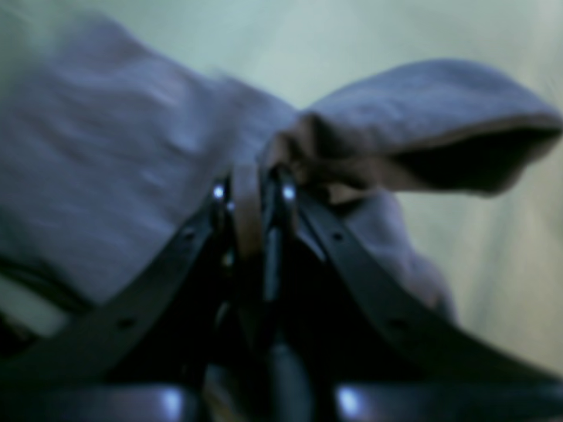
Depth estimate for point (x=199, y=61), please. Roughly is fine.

approx. 28 centimeters

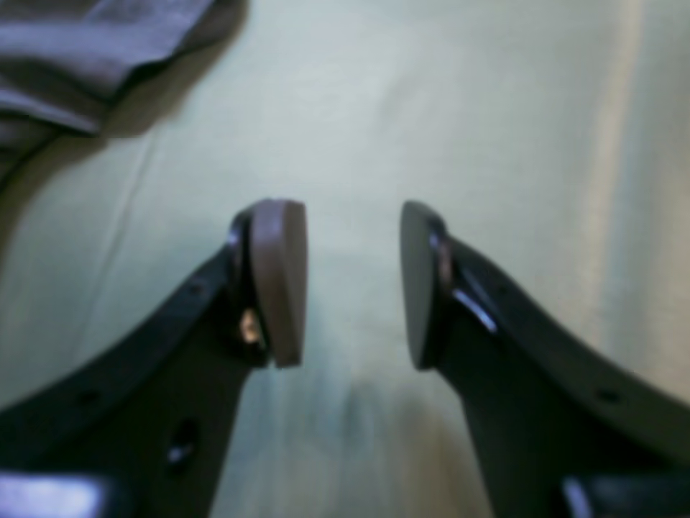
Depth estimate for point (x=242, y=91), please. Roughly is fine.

approx. 23 centimeters

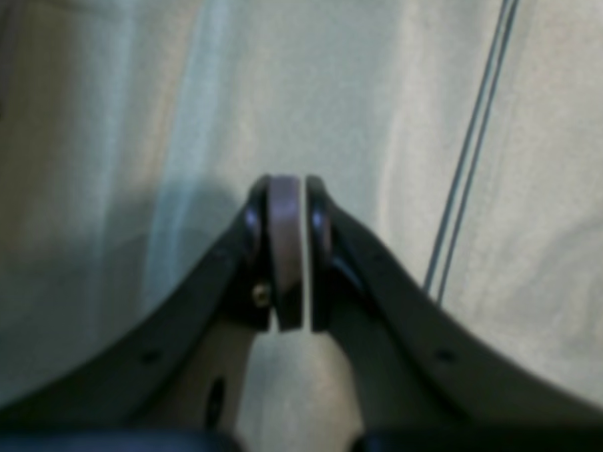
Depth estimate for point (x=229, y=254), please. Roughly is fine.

approx. 9 centimeters

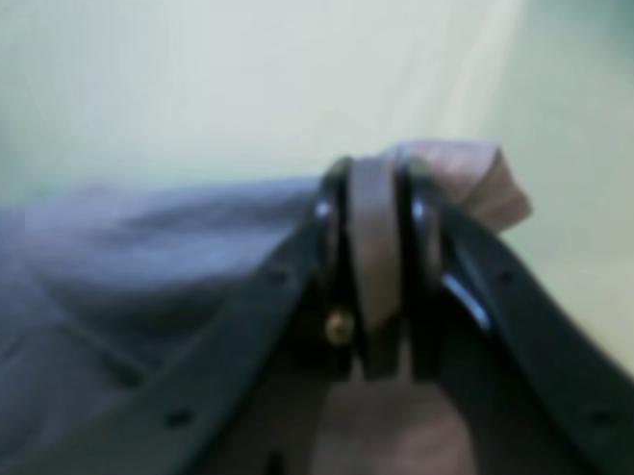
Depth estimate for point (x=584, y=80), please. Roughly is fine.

approx. 26 centimeters

